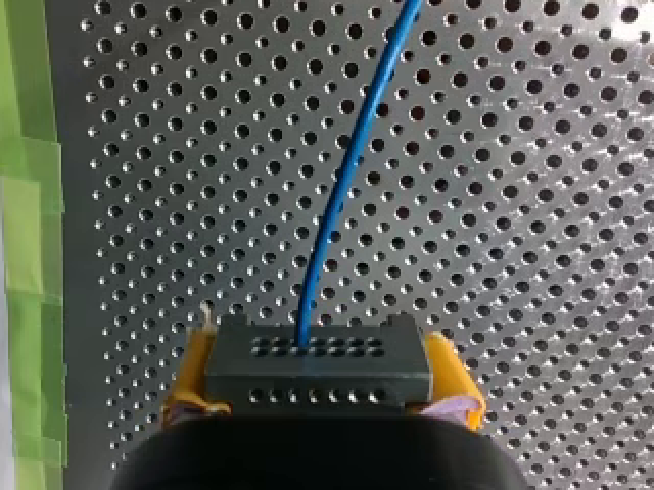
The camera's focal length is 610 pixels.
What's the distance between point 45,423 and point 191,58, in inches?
11.8 inches
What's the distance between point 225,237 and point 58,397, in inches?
7.4 inches
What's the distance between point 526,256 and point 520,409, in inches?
4.4 inches
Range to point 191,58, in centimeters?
35.0 centimeters
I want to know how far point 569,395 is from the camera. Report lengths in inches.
16.4 inches
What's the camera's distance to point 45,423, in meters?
0.461 meters
